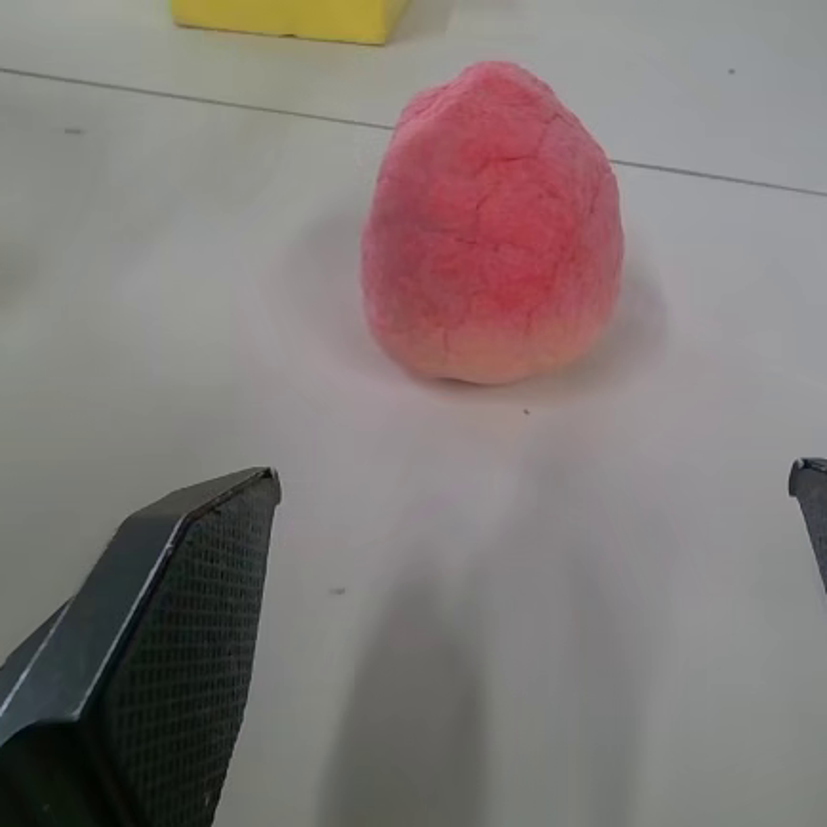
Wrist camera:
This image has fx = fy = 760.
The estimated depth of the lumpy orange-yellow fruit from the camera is fifteen centimetres.
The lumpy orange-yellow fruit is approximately five centimetres in width.
